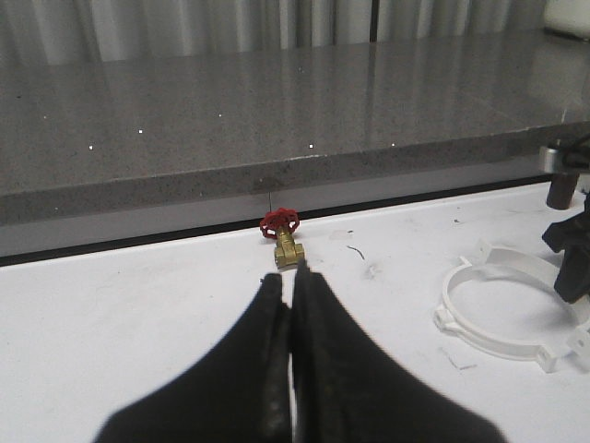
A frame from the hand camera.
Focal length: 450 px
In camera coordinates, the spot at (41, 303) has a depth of 49.9 cm.
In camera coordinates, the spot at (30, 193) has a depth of 52.6 cm.
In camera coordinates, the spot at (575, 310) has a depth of 46.0 cm.
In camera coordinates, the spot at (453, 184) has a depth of 67.0 cm.
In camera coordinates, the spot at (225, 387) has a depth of 6.9 cm.
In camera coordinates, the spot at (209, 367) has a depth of 7.5 cm.
